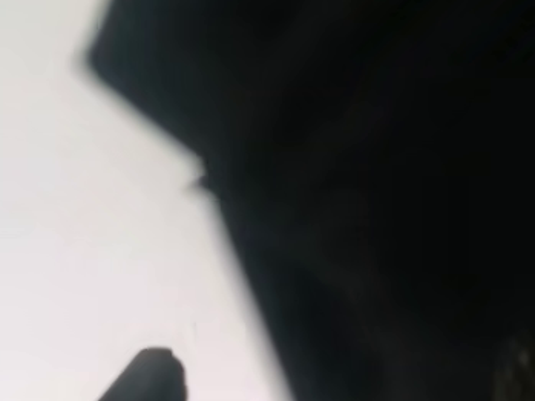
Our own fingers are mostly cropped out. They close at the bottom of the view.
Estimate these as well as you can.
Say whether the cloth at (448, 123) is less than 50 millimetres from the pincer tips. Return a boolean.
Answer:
false
